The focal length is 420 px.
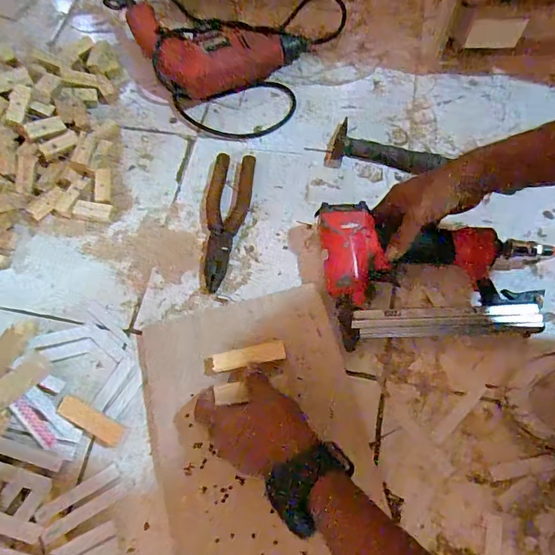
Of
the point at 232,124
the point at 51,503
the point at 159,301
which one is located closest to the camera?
the point at 51,503

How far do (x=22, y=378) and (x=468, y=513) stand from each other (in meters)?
0.487

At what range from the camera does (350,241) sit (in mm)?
483

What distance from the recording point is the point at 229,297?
1.688 feet

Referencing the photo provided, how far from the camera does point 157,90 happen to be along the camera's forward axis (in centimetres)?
64.7

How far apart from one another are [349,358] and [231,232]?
21.8cm

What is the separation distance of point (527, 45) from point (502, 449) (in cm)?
54.6

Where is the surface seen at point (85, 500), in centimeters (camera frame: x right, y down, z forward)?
(-19.4, 22.6, 42.9)

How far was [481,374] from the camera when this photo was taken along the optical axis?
461mm

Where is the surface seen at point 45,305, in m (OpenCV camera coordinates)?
(-0.287, 0.035, 0.525)

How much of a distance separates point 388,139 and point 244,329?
0.345 m

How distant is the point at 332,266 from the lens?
482 mm

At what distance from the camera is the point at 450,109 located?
618 mm

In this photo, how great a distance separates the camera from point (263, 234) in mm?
550

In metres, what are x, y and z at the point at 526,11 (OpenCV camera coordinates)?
(0.327, -0.349, 0.556)

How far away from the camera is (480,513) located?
419 mm

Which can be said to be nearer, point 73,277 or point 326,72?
point 73,277

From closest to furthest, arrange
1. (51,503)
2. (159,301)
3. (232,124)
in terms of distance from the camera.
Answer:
(51,503) → (159,301) → (232,124)

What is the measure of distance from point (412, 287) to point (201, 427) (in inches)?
10.84

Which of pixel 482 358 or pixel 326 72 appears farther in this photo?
pixel 326 72

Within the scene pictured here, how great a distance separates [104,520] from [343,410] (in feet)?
0.879

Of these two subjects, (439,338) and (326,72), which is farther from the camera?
(326,72)

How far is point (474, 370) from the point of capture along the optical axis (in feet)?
1.519
